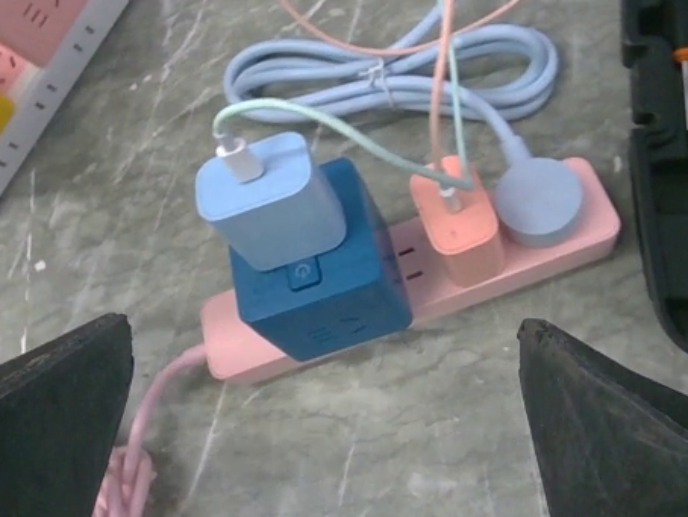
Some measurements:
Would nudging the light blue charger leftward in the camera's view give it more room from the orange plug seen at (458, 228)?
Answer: yes
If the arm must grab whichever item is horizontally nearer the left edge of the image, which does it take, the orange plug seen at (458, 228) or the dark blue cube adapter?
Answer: the dark blue cube adapter
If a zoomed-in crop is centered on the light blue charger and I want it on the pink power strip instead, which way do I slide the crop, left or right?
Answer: right
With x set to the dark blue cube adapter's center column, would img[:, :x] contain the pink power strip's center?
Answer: no
